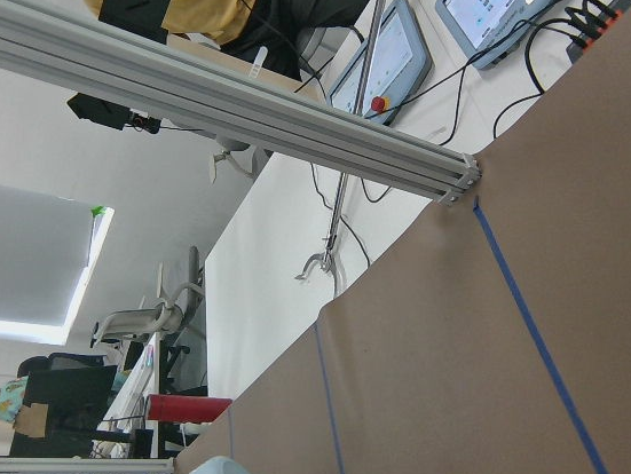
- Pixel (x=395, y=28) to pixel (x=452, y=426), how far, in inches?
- 29.8 in
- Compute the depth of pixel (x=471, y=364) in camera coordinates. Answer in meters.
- 0.622 m
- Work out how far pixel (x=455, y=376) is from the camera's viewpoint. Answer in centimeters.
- 63.9 cm
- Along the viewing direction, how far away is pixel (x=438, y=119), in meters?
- 0.922 m
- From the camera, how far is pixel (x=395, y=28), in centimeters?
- 103.8 cm
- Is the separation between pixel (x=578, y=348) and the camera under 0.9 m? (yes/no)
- Yes
